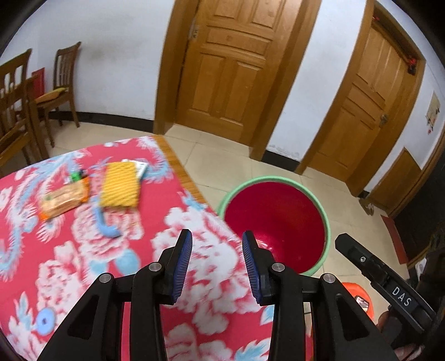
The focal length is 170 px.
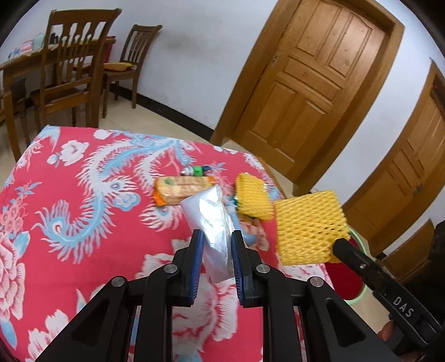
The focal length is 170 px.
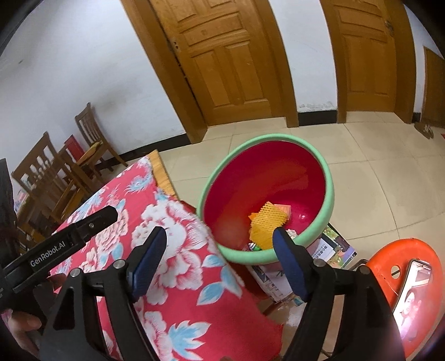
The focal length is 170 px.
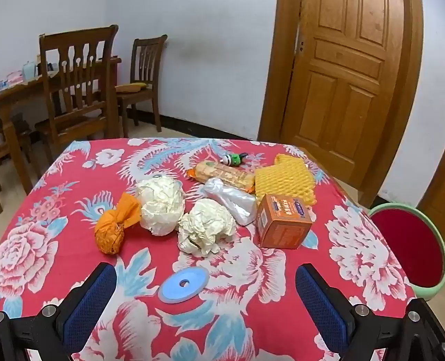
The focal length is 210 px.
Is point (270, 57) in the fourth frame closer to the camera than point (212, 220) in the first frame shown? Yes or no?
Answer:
No
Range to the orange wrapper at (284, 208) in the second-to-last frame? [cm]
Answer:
44
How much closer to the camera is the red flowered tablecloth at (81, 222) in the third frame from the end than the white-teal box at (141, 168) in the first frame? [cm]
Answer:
12
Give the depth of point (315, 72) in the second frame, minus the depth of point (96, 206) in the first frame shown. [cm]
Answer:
92
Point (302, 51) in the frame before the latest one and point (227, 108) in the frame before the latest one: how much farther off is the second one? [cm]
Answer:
73
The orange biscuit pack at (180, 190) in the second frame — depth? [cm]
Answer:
24
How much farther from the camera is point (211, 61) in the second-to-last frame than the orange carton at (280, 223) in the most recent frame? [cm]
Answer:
98
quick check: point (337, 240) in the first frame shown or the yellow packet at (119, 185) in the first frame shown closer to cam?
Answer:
point (337, 240) in the first frame shown
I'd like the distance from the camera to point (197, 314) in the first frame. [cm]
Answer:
16
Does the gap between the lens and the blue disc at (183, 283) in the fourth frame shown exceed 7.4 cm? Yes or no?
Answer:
Yes
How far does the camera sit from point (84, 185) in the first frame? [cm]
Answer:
22
